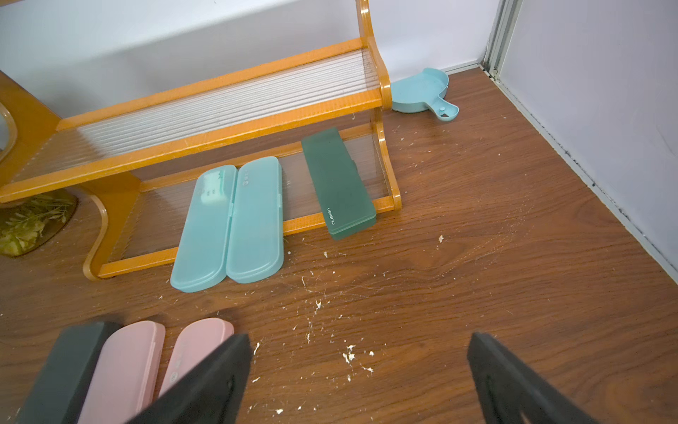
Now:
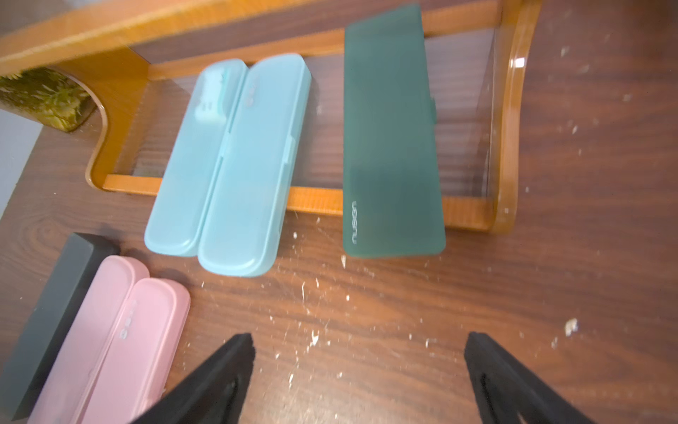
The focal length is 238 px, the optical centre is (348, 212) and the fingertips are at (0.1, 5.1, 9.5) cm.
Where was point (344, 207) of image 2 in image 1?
[323, 213]
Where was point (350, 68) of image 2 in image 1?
[309, 156]
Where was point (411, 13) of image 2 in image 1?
[333, 131]
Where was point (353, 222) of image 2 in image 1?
[330, 216]
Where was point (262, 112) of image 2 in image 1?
[256, 186]
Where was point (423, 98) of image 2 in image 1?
[349, 161]
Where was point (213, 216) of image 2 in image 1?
[234, 248]
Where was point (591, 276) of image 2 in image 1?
[441, 216]
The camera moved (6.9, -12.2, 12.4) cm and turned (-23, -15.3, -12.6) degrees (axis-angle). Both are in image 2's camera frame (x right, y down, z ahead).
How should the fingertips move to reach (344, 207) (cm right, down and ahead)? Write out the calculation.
Match in image 1: (323, 213)
Lens distortion: small
Corrected for the turn = (323, 213) rotated by (23, 15.3, 12.6) degrees = (400, 113)
Shift in y = 113 - 207 = -94 px
Pixels from centre = 113 - 212 = -99 px
Depth = (focal length × move down - pixels from centre × move ahead) / shift = (238 × (-12.2) - (-99) × 12.4) / (-94) = (-2903.6 - (-1227.6)) / (-94) = -1676 / (-94) = 17.8 cm
Right of the camera = (x - centre x) × depth / focal length = (344 - 348) × 17.8 / 238 = -0.3 cm
Down from the camera = (y - centre y) × depth / focal length = (207 - 212) × 17.8 / 238 = -0.4 cm
From the fingertips = (right, down, depth) - fingertips = (-0.3, -0.4, 17.8) - (0.1, 5.1, 9.5) = (-0.4, -5.5, 8.3) cm
Between the fingers? no
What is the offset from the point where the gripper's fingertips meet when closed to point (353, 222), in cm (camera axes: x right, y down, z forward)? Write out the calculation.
Match in image 1: (330, 216)
Lens distortion: small
Corrected for the turn = (330, 216) rotated by (23, 15.3, 12.6) degrees = (407, 118)
Shift in y = 118 - 222 = -104 px
Pixels from centre = 118 - 212 = -94 px
Depth = (focal length × move down - pixels from centre × move ahead) / shift = (238 × (-12.2) - (-94) × 12.4) / (-104) = (-2903.6 - (-1165.6)) / (-104) = -1738 / (-104) = 16.7 cm
Right of the camera = (x - centre x) × depth / focal length = (353 - 348) × 16.7 / 238 = 0.4 cm
Down from the camera = (y - centre y) × depth / focal length = (222 - 212) × 16.7 / 238 = 0.7 cm
From the fingertips = (right, down, depth) - fingertips = (0.4, 0.7, 16.7) - (0.1, 5.1, 9.5) = (0.3, -4.4, 7.2) cm
Between the fingers? no
